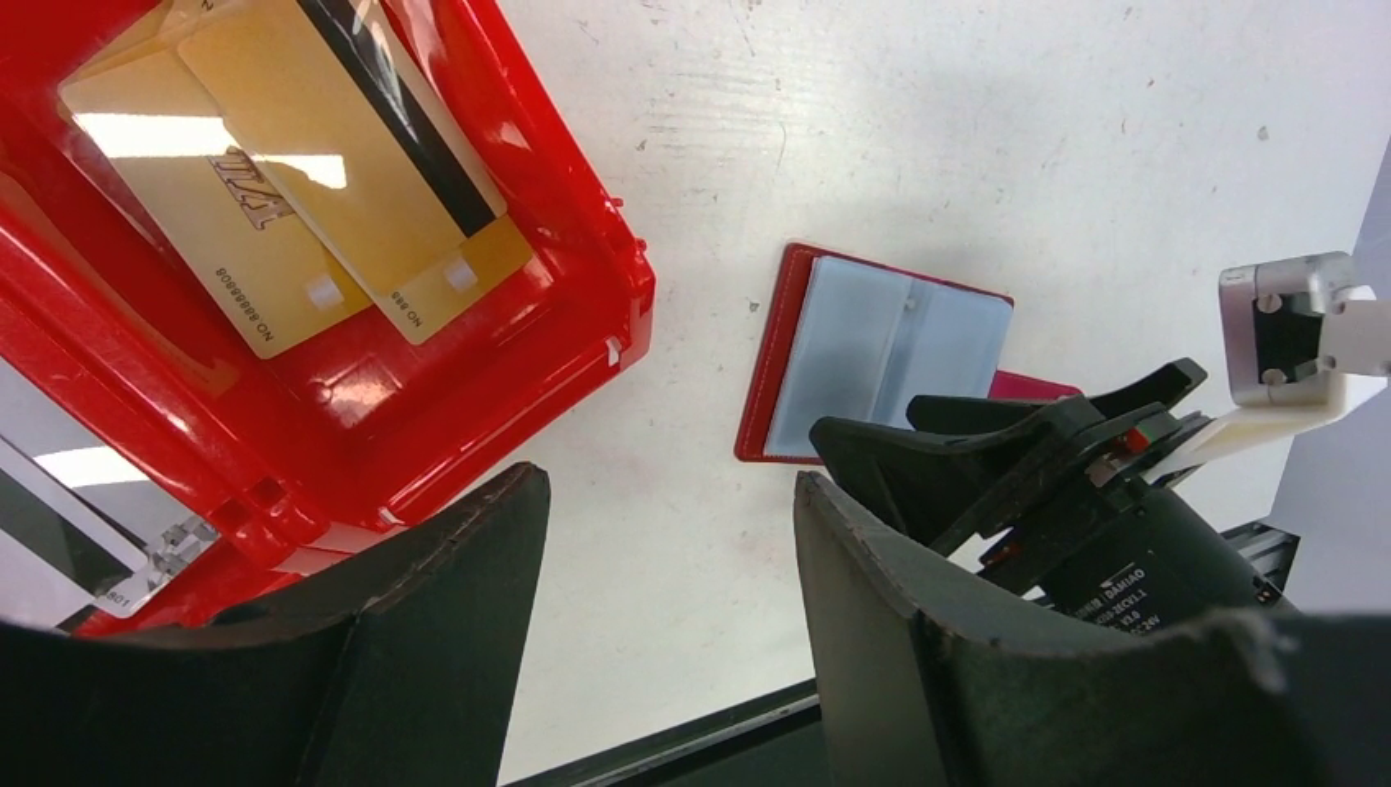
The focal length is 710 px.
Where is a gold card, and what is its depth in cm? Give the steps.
Pixel: (278, 282)
Edge pixels: (166, 234), (258, 162)
Size in the image = √((258 - 166)² + (234 - 162)²) = 117 px
Real size ≈ 3.3 cm
Distance from the camera = focal length · real size / size in the image = 710 · 3.3 / 117 = 20.0 cm
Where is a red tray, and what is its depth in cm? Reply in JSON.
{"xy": [417, 409], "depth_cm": 25.5}
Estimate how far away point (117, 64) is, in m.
0.189
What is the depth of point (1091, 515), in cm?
21.9
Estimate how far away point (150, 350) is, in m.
0.155
